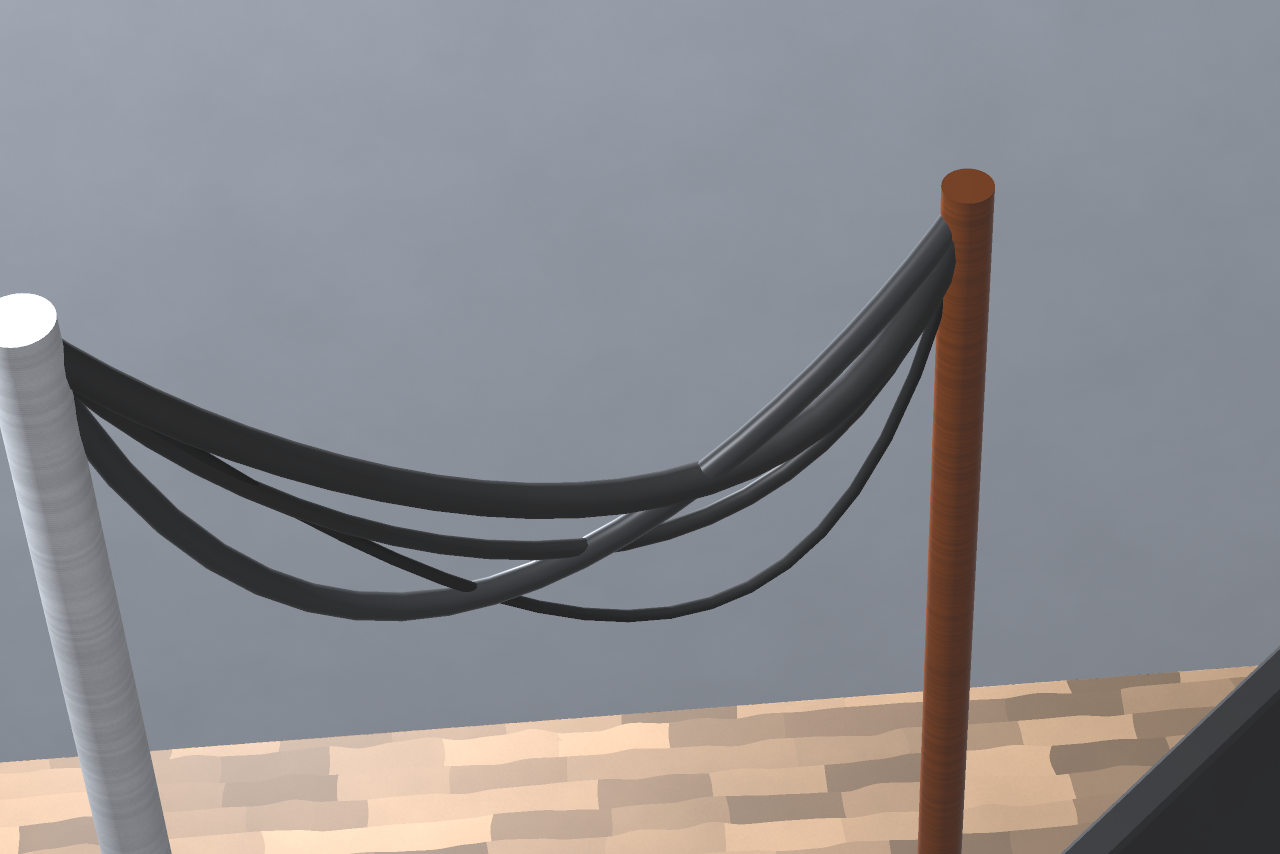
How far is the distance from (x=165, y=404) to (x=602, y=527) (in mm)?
133

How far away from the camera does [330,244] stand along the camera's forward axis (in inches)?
58.88

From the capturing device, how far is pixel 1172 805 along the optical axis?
643mm

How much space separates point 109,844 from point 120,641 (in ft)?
0.237

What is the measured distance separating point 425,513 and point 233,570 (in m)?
0.809

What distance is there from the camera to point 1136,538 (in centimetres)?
166.7

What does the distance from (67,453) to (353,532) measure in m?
0.084

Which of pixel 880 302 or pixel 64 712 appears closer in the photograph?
pixel 880 302

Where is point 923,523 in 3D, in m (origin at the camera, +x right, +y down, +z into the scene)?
(0.137, 0.047, 1.648)

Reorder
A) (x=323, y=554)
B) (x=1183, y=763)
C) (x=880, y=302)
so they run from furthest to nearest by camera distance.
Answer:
(x=323, y=554) → (x=880, y=302) → (x=1183, y=763)

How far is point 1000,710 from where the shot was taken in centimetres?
124.2

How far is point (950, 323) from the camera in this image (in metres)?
0.840

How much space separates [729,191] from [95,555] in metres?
0.735

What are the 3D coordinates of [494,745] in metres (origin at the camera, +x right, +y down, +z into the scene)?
(-0.053, 0.116, 1.239)

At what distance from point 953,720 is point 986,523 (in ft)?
2.335

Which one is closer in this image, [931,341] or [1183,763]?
[1183,763]

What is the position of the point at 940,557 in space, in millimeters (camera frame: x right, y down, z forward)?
(79, 34, 900)

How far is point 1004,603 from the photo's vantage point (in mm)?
1693

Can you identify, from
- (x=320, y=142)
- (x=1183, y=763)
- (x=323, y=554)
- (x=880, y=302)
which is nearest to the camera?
(x=1183, y=763)

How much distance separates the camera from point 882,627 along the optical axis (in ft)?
5.576

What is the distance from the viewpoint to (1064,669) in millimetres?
1732

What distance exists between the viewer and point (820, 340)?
155.7 centimetres

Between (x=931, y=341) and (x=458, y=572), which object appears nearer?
(x=931, y=341)
